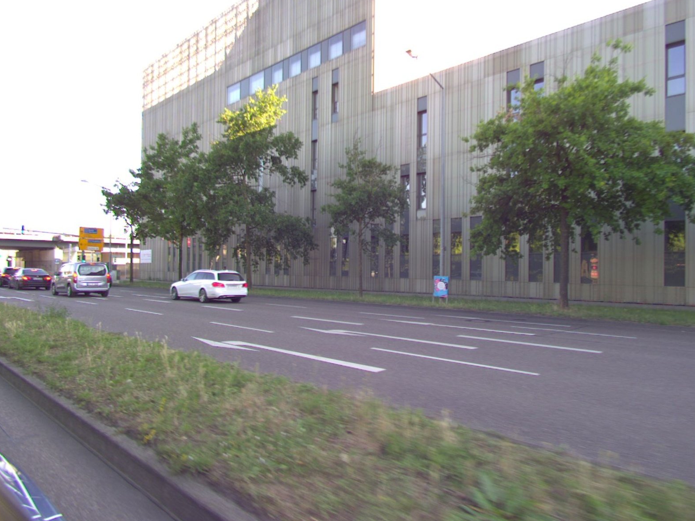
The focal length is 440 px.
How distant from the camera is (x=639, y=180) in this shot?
41.2ft

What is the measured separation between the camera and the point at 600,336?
10.5m

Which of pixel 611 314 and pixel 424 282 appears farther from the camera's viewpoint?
pixel 424 282

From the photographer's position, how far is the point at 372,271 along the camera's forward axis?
30.9 meters

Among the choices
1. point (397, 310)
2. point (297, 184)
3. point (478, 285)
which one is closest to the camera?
point (397, 310)

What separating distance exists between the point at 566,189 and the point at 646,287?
25.8 feet

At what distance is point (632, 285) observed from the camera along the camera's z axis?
19880 millimetres

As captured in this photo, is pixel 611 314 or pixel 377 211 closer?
pixel 611 314

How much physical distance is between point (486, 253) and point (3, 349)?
17969 millimetres

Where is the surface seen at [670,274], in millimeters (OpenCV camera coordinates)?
(14272, 601, 18913)

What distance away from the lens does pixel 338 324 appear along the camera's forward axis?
12505 mm

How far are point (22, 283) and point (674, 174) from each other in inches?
1428

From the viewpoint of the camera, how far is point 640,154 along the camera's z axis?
1372cm

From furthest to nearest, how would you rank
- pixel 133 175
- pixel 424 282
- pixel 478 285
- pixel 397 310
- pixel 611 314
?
pixel 133 175
pixel 424 282
pixel 478 285
pixel 397 310
pixel 611 314

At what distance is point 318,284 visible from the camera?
34744 millimetres

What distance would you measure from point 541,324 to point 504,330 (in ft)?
8.25

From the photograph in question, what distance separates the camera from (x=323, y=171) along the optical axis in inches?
1363

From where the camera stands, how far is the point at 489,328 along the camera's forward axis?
39.5ft

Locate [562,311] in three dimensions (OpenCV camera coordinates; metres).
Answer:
(7.57, 1.73, 15.20)

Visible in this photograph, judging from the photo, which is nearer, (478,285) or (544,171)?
(544,171)

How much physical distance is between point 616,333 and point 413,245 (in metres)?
17.8

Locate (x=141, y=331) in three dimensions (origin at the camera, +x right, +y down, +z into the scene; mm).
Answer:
(-4645, 1569, 10246)

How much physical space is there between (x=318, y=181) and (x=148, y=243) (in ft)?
104
